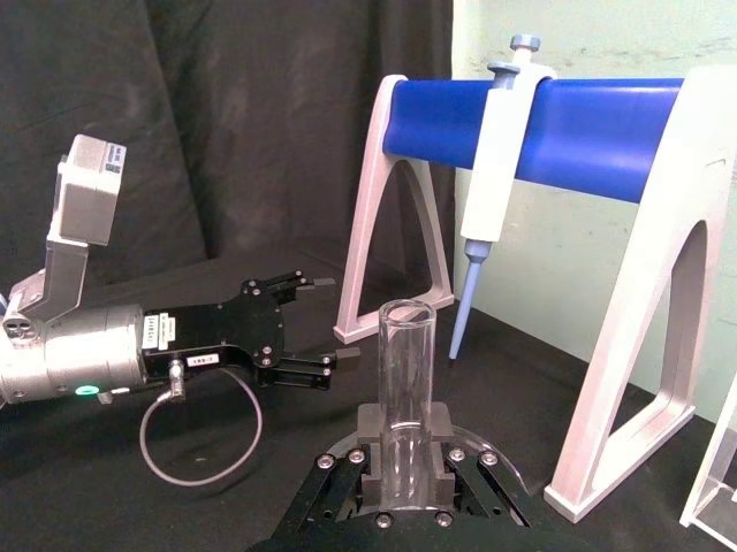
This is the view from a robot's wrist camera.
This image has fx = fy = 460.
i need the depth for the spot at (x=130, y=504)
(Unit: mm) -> 332
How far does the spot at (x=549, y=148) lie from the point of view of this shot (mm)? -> 303
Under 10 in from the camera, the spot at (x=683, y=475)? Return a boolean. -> False
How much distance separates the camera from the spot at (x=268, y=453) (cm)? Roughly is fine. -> 37
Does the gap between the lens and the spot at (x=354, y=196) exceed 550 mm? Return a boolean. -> True
